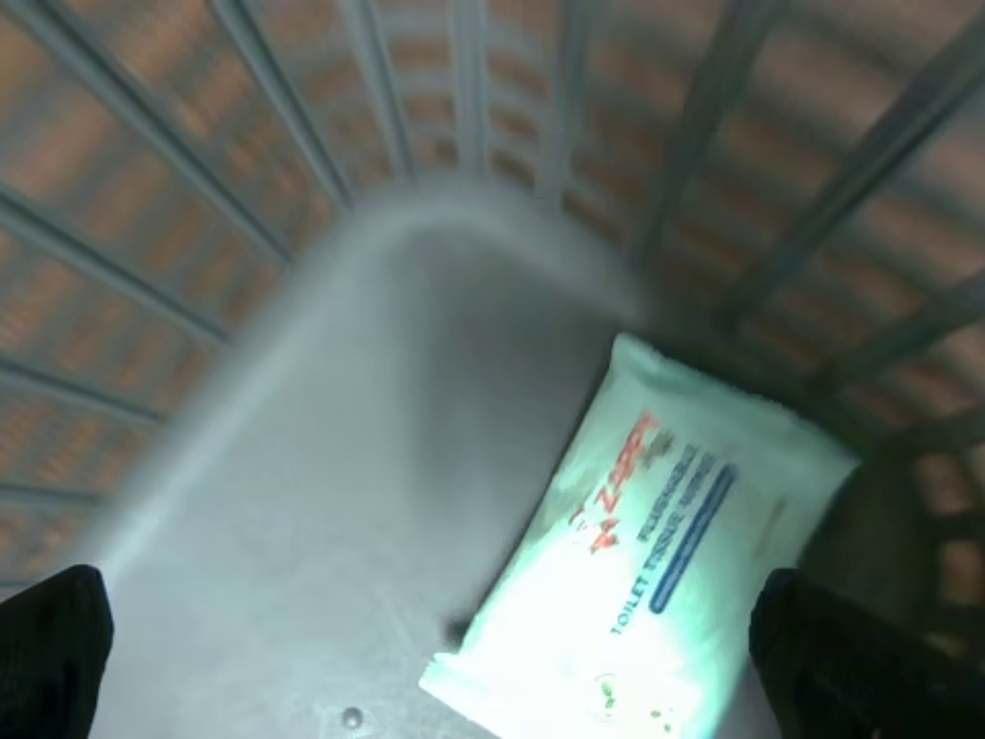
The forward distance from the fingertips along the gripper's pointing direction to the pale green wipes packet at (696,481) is 103 mm.
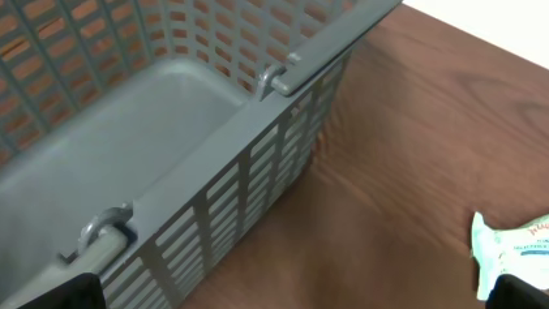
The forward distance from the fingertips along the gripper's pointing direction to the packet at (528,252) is 264 mm.
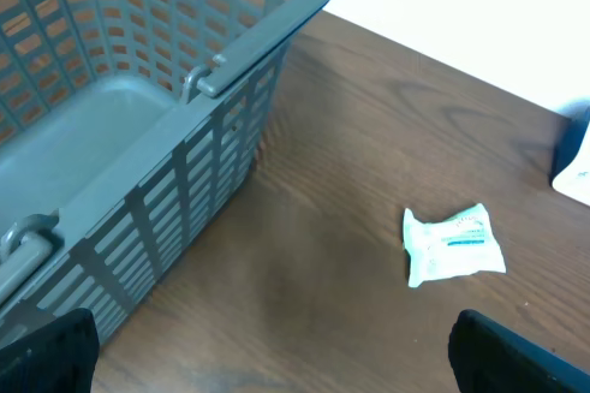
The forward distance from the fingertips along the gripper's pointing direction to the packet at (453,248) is 291 mm.
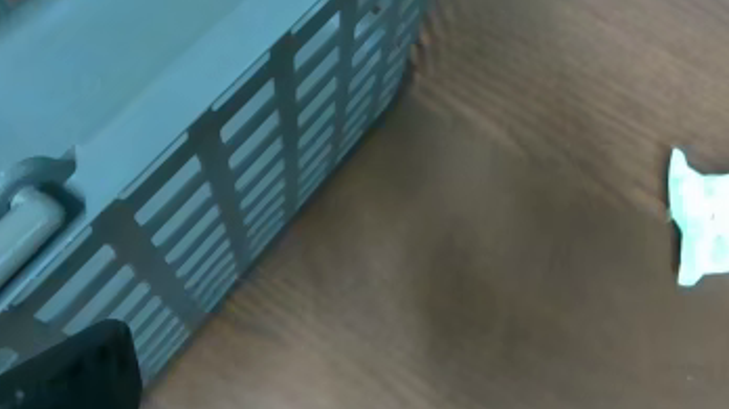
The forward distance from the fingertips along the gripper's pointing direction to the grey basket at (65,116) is 312 mm.
